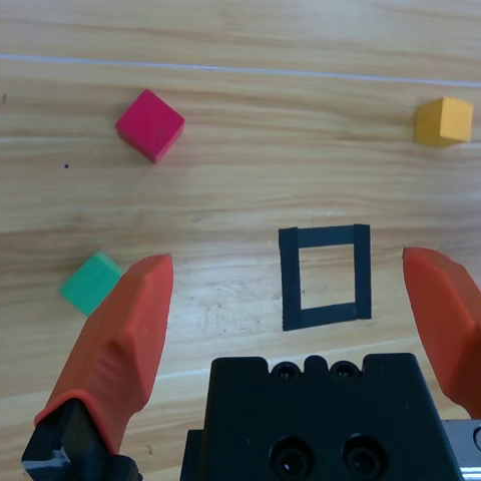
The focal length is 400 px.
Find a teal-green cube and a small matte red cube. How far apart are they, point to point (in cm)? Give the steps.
Teal-green cube: pixel (90, 285), depth ≈ 30.9 cm
Small matte red cube: pixel (150, 125), depth ≈ 31.5 cm
Offset in the image plane ≈ 13.5 cm
Depth offset = 31.5 - 30.9 = 0.6 cm
Straight-line distance = √(offset in the image plane² + depth offset²) = √(13.5² + 0.6²) = 13.5 cm
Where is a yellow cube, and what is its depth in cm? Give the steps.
Location: (444, 119)
Edge pixels: (443, 97), (443, 145)
Span in the image = 145 - 97 = 48 px
Real span ≈ 4.9 cm
Distance from the camera = focal length × real span / span in the image = 400 × 4.9 / 48 = 40.8 cm
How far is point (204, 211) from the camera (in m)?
0.371
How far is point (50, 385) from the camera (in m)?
0.340
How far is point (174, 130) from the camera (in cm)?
32.1
